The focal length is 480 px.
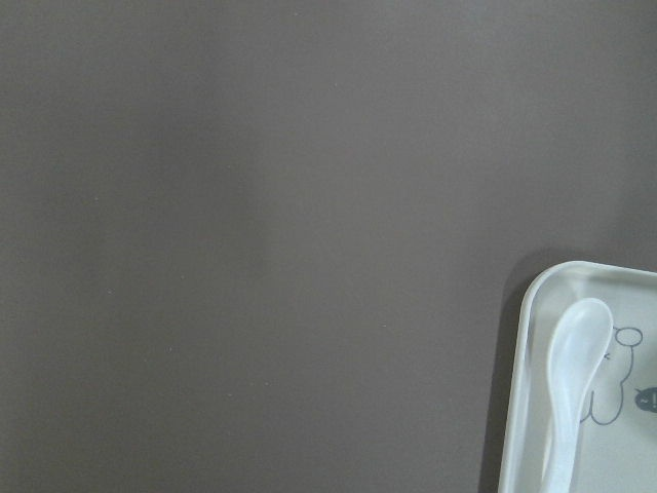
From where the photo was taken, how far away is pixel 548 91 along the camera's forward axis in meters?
0.300

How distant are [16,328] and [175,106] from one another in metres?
0.147

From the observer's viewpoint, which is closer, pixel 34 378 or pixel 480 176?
pixel 34 378

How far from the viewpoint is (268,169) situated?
275 millimetres

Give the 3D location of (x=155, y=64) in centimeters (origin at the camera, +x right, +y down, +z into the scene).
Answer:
(-9.7, -10.4, 26.8)

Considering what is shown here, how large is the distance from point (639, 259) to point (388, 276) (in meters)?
0.165

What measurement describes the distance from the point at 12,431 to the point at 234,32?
250 millimetres

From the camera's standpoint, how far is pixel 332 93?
281 millimetres

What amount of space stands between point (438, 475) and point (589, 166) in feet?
0.696

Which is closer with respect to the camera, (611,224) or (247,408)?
(247,408)

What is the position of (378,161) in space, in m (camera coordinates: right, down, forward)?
(0.029, -0.052, 0.284)

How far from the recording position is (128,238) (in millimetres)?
263

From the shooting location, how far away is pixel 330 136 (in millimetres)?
280

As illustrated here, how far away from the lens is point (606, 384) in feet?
0.977

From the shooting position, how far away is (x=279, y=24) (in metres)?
0.278

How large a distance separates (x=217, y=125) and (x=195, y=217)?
53mm

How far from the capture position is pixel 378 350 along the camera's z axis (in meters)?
0.280

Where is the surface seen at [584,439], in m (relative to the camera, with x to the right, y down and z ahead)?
(0.158, 0.117, 0.294)

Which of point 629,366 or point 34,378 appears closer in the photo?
point 34,378

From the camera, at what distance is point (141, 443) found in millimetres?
261

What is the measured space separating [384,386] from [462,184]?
0.130 metres
